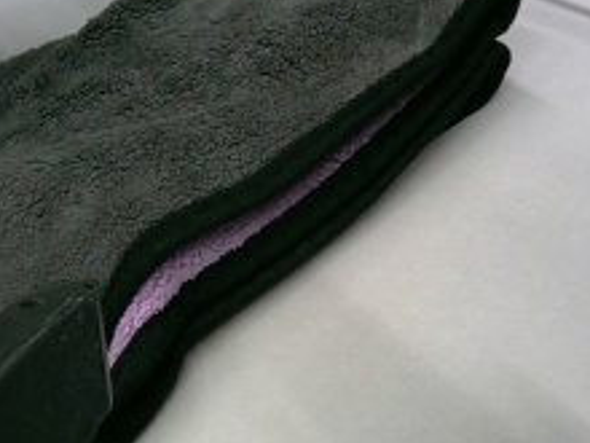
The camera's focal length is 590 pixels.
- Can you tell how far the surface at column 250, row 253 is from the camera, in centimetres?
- About 16.3 cm
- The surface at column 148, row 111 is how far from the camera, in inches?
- About 8.0 in
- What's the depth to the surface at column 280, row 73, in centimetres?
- About 19.4 cm
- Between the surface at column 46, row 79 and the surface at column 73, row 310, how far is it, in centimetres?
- About 17.6 cm
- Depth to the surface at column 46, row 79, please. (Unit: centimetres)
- About 22.9 cm
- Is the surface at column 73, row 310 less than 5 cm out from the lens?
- No
